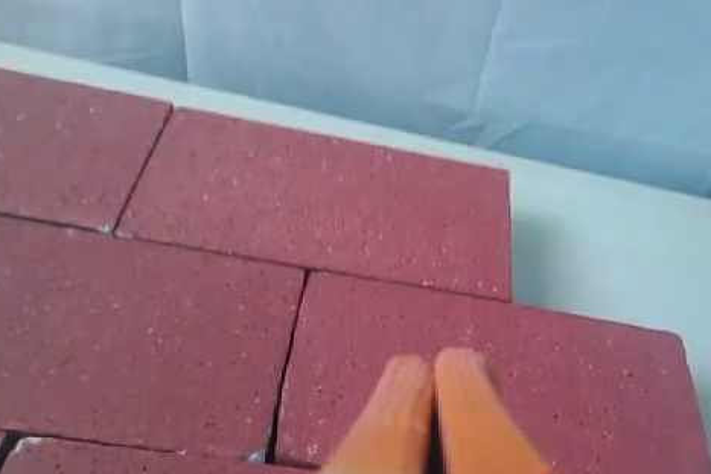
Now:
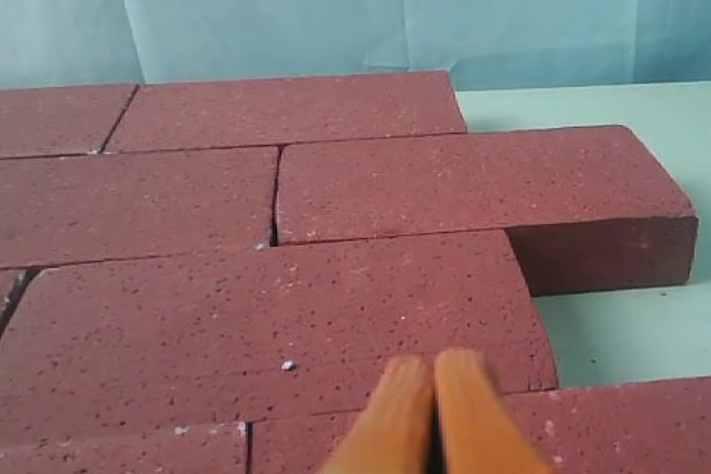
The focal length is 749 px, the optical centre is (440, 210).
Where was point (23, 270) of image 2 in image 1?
[1, 435]
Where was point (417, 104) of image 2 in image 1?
[468, 231]
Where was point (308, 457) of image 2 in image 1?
out of view
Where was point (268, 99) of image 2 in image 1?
[309, 176]
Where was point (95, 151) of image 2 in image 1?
[107, 228]
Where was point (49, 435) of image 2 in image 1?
out of view
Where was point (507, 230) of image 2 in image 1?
out of view
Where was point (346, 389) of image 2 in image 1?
out of view
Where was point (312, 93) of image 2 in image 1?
[359, 178]
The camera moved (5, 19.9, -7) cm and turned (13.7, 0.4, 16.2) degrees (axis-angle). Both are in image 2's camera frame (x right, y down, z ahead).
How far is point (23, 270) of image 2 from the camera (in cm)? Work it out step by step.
Match in image 1: (1, 435)
Lens distortion: small
With the camera's turn undone = (1, 435) rotated by (-13.7, -0.4, -16.2) degrees = (54, 787)
Parallax in y = 787 − 270 = 517 px
Pixels from centre = 787 − 210 = 577 px
Depth = (focal length × move down − pixels from centre × move ahead) ÷ parallax = (749 × 19.9 − 577 × (-7)) ÷ 517 = (14905.1 − (-4039)) ÷ 517 = 18944.1 ÷ 517 = 36.6 cm
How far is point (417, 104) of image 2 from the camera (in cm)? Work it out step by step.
Match in image 1: (468, 231)
Lens distortion: small
With the camera's turn undone = (468, 231) rotated by (-13.7, -0.4, -16.2) degrees = (494, 404)
Parallax in y = 404 − 104 = 300 px
Pixels from centre = 404 − 210 = 194 px
Depth = (focal length × move down − pixels from centre × move ahead) ÷ parallax = (749 × 19.9 − 194 × (-7)) ÷ 300 = (14905.1 − (-1358)) ÷ 300 = 16263.1 ÷ 300 = 54.2 cm
